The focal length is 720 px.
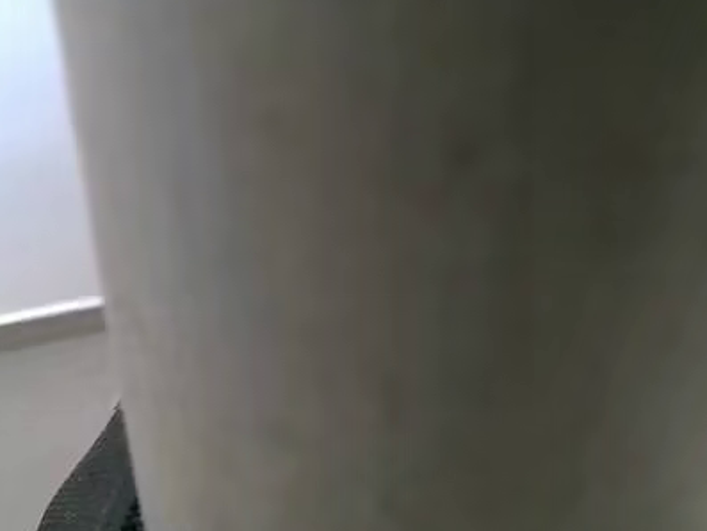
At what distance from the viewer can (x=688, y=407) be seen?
5.2 cm

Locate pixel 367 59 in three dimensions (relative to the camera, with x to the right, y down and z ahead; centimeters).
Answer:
(0.1, -1.2, 4.1)

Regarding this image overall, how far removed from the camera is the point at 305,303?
0.048 m

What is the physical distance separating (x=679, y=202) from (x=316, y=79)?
2.3 centimetres

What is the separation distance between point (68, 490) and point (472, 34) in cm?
5.9

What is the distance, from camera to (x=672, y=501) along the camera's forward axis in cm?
5.6

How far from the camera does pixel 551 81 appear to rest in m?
0.041

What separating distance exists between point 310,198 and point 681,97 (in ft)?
0.073

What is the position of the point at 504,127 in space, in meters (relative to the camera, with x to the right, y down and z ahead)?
(0.009, -0.008, 0.042)

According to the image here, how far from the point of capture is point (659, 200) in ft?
0.146

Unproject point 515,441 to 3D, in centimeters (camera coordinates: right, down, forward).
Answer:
(1.1, 1.2, 5.1)

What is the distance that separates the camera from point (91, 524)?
0.066 metres

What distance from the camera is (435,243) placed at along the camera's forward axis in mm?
45

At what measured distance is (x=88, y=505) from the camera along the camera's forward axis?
2.69 inches

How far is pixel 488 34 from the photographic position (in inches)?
1.58

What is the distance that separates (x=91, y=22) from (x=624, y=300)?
4.0cm
